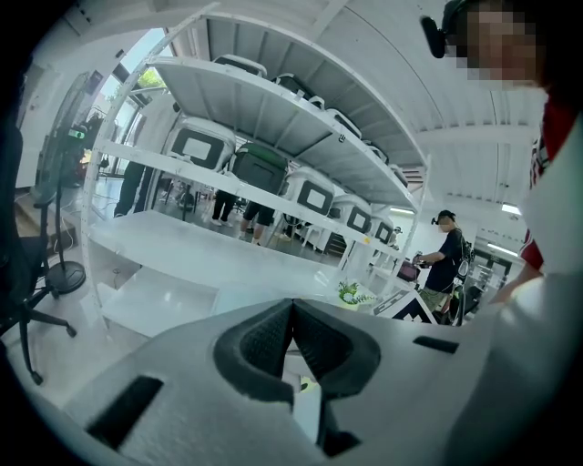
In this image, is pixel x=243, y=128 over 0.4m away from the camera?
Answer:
Yes.
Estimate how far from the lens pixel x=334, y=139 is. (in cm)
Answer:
62.5cm.
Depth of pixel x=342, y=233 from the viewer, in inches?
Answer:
Its depth is about 25.5in.
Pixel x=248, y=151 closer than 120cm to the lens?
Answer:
Yes.
